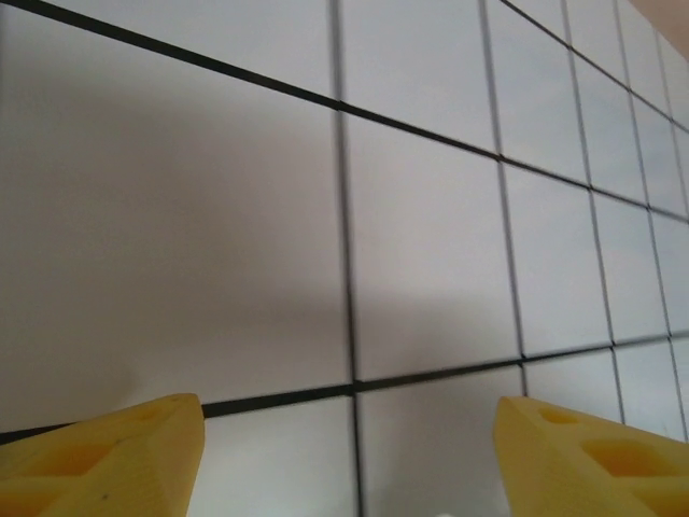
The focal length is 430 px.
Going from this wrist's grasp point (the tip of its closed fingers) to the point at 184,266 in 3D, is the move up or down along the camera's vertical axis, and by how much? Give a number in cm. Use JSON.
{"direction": "up", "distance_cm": 3.3}

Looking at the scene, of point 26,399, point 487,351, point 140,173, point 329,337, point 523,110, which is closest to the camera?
point 26,399

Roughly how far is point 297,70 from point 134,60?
5.4 cm

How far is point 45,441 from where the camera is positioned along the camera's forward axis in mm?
69

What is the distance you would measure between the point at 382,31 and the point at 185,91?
0.311ft

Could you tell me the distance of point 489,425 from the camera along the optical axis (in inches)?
7.02

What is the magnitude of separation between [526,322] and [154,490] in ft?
0.597

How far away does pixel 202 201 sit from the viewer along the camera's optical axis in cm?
12.0

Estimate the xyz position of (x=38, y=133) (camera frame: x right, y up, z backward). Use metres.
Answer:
(-0.071, 0.030, -0.099)

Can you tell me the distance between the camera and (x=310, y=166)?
0.144m

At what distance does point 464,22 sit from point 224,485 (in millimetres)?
227

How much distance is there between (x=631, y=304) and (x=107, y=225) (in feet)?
1.025

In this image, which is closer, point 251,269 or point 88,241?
point 88,241

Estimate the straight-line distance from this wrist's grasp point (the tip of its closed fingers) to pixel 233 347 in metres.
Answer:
0.042

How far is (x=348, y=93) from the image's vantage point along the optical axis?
159mm

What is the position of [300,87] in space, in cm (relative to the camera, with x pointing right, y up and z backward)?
(-1.4, 6.0, -14.6)

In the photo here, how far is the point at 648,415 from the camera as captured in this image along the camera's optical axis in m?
0.274

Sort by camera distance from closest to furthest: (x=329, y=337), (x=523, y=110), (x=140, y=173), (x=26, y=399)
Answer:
(x=26, y=399) < (x=140, y=173) < (x=329, y=337) < (x=523, y=110)

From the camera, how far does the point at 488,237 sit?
0.198 metres

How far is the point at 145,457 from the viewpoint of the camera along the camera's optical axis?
0.069 m

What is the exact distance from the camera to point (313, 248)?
0.458 feet

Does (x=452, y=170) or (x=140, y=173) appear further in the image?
(x=452, y=170)

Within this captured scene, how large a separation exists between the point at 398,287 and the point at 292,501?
79 millimetres

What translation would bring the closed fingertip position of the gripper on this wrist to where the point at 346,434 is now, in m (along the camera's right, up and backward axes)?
(0.000, -0.021, -0.042)

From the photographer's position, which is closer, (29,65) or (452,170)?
(29,65)

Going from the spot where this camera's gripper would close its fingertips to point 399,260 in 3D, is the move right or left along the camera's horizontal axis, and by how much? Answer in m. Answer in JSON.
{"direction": "right", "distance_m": 0.020}

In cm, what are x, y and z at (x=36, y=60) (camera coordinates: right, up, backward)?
(-7.3, 4.8, -10.1)
